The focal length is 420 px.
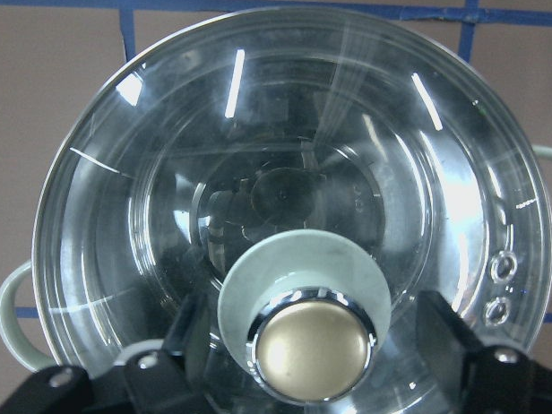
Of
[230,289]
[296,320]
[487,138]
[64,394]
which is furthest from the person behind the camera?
[487,138]

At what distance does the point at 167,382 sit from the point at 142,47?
26.2cm

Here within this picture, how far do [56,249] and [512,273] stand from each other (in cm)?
21.2

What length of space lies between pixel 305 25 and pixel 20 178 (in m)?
0.258

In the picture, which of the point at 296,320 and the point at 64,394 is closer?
the point at 64,394

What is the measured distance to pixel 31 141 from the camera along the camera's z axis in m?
0.313

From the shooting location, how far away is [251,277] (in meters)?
0.154

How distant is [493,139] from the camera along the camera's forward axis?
17.9 centimetres

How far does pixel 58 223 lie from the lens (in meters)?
0.190

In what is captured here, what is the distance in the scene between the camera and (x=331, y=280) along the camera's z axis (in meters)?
0.144

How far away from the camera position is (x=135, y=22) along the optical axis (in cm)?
29.3

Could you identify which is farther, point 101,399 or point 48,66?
point 48,66

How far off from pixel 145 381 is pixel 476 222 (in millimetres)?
166

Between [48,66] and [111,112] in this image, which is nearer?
[111,112]

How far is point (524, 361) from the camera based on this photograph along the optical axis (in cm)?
9.9

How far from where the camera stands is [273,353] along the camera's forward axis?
13.8 centimetres

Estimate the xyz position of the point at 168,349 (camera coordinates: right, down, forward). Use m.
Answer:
(-0.029, 0.038, 0.112)

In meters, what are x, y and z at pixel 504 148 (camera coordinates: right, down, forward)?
(0.098, -0.025, 0.178)

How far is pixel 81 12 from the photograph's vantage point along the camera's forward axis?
0.291 metres

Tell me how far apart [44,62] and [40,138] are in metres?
0.055

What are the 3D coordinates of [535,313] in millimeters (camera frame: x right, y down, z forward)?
(121, 50, 193)

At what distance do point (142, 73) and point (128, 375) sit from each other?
128 mm

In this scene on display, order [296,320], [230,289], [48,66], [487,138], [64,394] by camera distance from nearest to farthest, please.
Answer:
1. [64,394]
2. [296,320]
3. [230,289]
4. [487,138]
5. [48,66]
